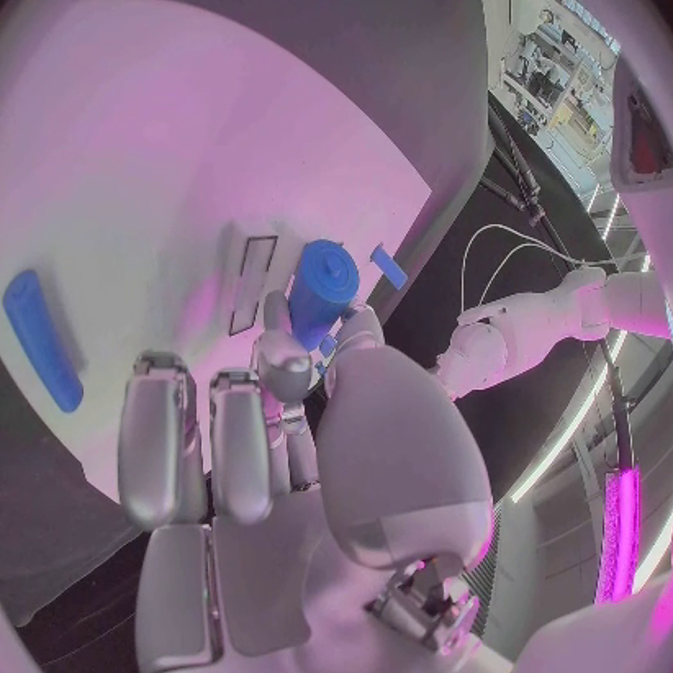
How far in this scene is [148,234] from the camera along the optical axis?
0.204 feet

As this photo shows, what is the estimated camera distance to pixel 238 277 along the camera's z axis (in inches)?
4.01

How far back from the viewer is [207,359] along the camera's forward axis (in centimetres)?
13.6

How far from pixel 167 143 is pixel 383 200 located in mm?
178

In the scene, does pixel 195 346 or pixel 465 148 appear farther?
pixel 465 148

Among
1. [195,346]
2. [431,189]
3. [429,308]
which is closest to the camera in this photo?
[195,346]

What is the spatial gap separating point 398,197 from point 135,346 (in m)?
0.238

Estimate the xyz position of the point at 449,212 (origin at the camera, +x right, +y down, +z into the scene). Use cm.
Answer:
(26.9, -24.0, 46.2)

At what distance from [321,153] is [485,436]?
115.4 cm

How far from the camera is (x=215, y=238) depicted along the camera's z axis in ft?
0.293

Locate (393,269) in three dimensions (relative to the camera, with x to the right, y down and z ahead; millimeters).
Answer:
(60, -56, 224)

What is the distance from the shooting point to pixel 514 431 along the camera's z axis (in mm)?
822

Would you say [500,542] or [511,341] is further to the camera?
[500,542]

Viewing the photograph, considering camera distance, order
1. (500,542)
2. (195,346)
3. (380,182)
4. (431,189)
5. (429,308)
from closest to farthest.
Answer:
(195,346), (380,182), (431,189), (429,308), (500,542)

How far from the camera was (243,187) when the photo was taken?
8.5cm

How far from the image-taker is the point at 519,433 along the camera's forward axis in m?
0.816

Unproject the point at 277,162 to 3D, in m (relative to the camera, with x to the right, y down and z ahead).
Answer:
(-0.027, -0.066, 0.090)

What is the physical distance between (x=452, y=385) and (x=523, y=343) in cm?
14.4

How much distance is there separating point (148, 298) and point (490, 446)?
1.244 m

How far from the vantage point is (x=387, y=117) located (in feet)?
0.398

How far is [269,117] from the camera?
0.236ft

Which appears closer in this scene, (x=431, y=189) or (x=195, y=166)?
(x=195, y=166)
